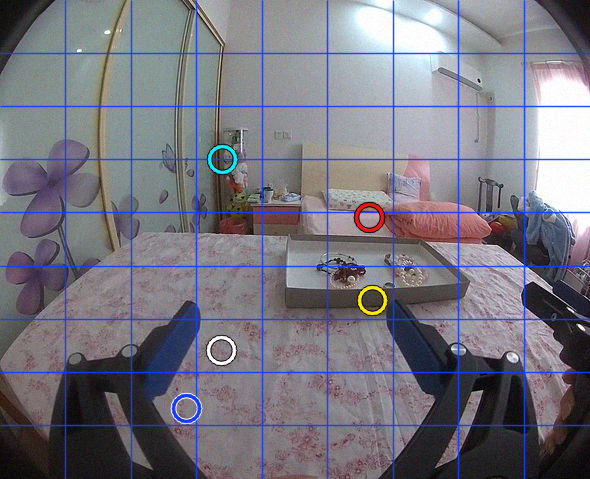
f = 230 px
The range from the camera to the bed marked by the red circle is 1.77 m.
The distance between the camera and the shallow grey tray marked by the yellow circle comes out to 0.31 m.
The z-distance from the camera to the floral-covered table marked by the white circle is 0.23 m.
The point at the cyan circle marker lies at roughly 2.21 m from the camera.
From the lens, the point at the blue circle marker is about 0.15 m away.
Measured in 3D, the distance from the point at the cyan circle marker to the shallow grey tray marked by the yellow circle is 2.30 m.
